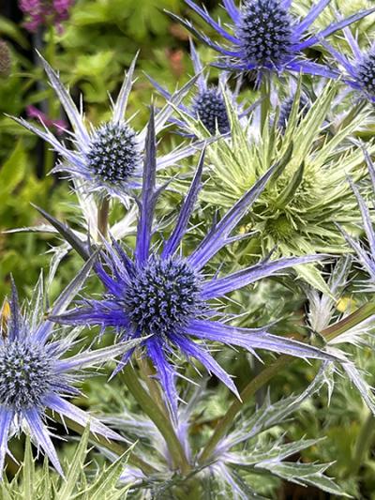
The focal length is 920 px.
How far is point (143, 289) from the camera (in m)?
0.283
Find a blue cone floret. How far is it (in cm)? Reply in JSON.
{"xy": [179, 287], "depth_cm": 28.9}
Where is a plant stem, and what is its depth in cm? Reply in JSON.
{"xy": [105, 443], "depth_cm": 30.6}
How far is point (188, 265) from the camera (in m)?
0.292
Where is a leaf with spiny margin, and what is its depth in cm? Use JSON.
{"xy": [304, 475], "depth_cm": 33.5}
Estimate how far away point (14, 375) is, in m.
0.285
